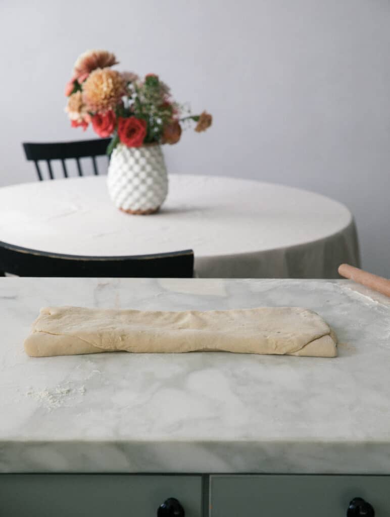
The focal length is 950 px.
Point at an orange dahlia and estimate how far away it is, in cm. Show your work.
Location: (92, 63)
Edge pixels: (71, 74), (112, 54)
Size in pixels = √((112 − 71)² + (74 − 54)²) = 46 px
Real size ≈ 12.3 cm
Depth = focal length × real size ÷ size in pixels = 950 × 12.3 ÷ 46 = 254.0 cm
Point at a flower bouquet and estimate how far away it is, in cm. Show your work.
Location: (129, 126)
Edge pixels: (93, 50), (163, 200)
Size in pixels = √((163 − 93)² + (200 − 50)²) = 166 px
Real size ≈ 44.8 cm
Depth = focal length × real size ÷ size in pixels = 950 × 44.8 ÷ 166 = 256.4 cm
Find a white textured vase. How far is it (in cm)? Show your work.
Location: (137, 178)
Edge pixels: (135, 147), (141, 213)
Size in pixels = √((141 − 135)² + (213 − 147)²) = 66 px
Real size ≈ 18.3 cm
Depth = focal length × real size ÷ size in pixels = 950 × 18.3 ÷ 66 = 263.4 cm
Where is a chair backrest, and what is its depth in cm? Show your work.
Location: (65, 153)
Edge pixels: (27, 157), (106, 148)
Size in pixels = √((106 − 27)² + (157 − 148)²) = 80 px
Real size ≈ 28.9 cm
Depth = focal length × real size ÷ size in pixels = 950 × 28.9 ÷ 80 = 343.2 cm
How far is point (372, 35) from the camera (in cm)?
392.5
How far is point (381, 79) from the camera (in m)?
3.986
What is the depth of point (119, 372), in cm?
154.7
